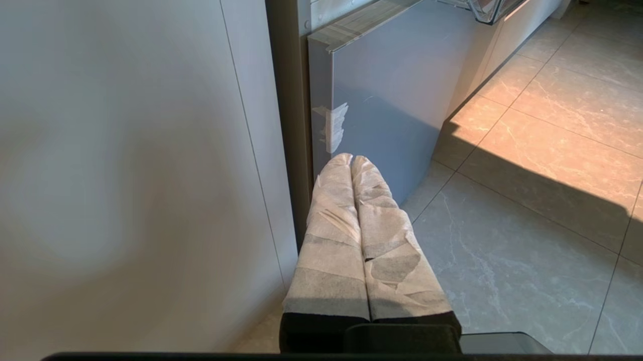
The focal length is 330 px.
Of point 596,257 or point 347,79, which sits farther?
point 596,257

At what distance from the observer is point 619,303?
3.261 ft

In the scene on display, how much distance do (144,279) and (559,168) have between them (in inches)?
60.46

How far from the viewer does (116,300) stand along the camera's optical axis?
0.47 metres

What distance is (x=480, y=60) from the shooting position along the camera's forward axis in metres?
1.37

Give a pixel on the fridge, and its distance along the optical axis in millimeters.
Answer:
[387, 95], 648 millimeters

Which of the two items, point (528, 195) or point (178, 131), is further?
point (528, 195)

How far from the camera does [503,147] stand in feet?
4.73

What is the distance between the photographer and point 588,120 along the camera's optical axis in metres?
1.55

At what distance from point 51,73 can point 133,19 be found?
0.09 meters

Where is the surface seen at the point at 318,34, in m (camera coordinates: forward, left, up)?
(0.478, 0.000, 0.214)

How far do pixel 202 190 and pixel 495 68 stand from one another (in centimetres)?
170.2

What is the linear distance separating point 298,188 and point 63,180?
1.505ft

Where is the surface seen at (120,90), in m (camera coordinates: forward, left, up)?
(0.335, 0.199, 0.093)

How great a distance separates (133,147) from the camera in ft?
1.24

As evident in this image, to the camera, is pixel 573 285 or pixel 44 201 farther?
pixel 573 285

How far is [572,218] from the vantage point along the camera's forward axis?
119.2 cm

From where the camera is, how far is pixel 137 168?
1.293ft
